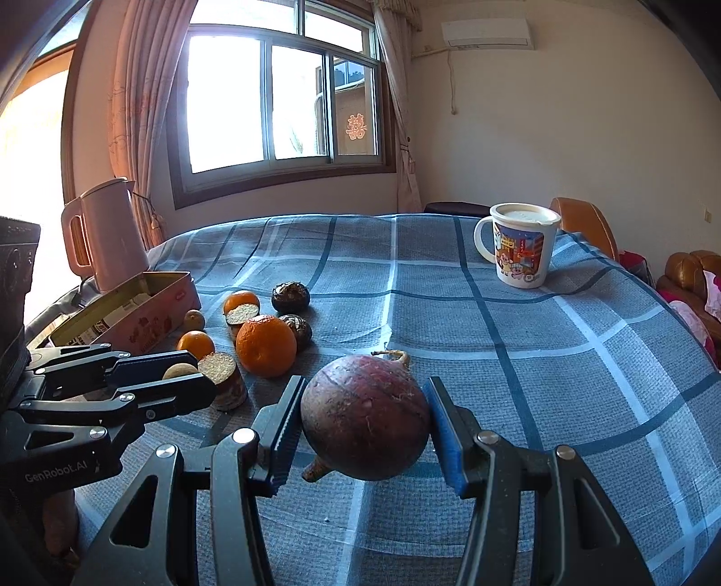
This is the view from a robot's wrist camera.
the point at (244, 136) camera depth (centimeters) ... 123.3
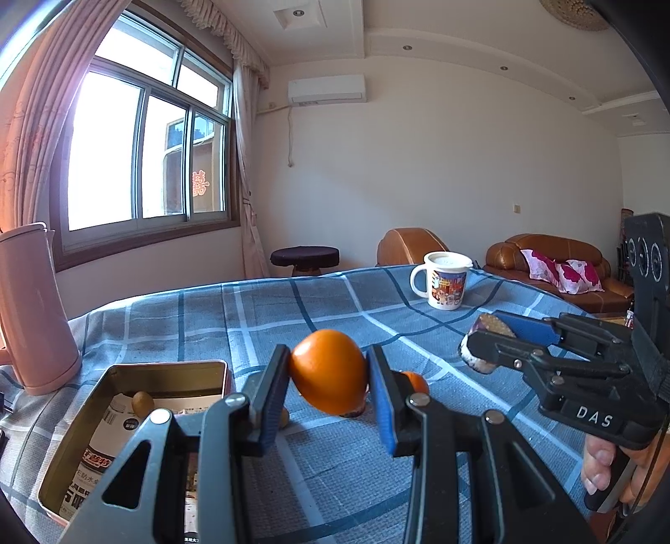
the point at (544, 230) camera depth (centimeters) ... 220.0
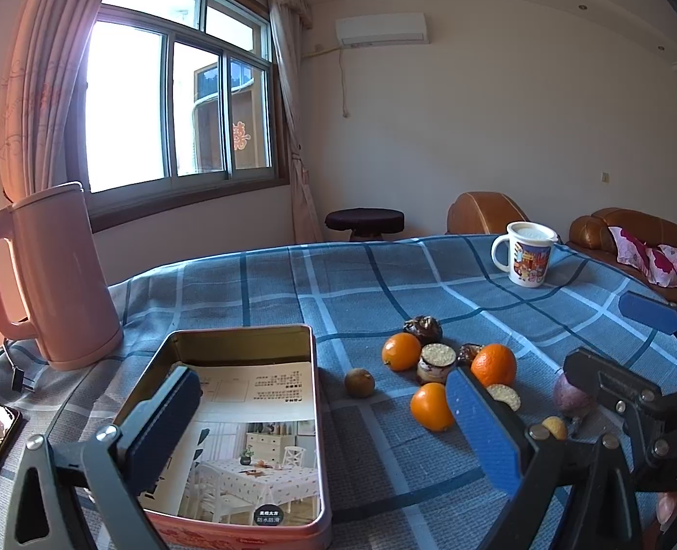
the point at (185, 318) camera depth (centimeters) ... 37.6
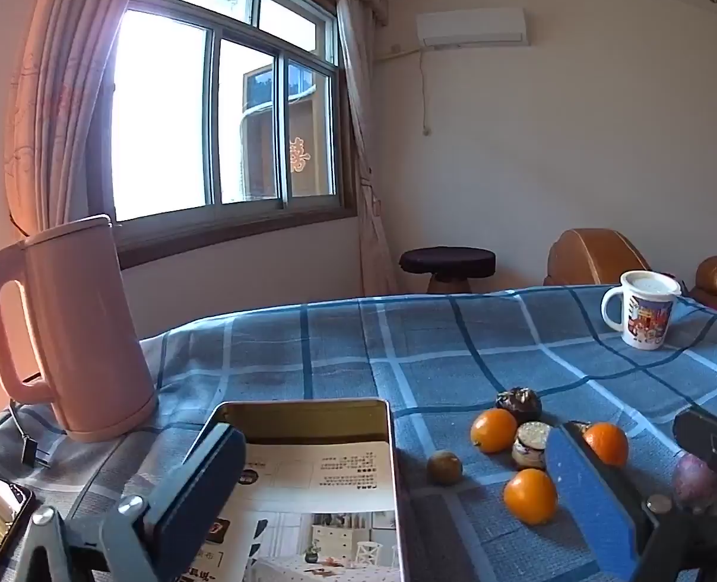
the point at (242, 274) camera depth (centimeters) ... 155.8
